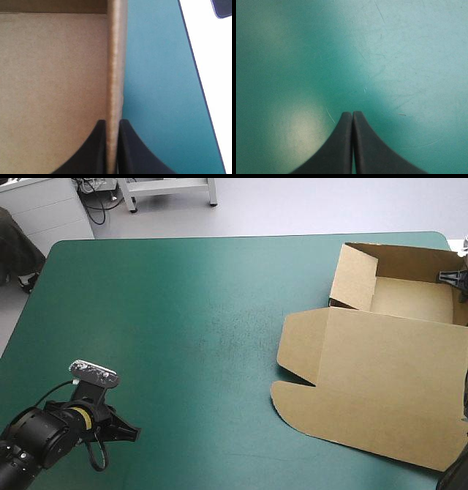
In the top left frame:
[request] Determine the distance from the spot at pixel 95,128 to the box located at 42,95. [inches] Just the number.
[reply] 3.9
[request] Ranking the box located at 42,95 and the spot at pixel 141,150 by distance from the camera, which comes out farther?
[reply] box located at 42,95
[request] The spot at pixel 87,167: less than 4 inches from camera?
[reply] yes
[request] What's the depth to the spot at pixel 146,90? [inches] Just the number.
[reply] 9.1
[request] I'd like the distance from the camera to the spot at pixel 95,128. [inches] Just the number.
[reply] 4.1
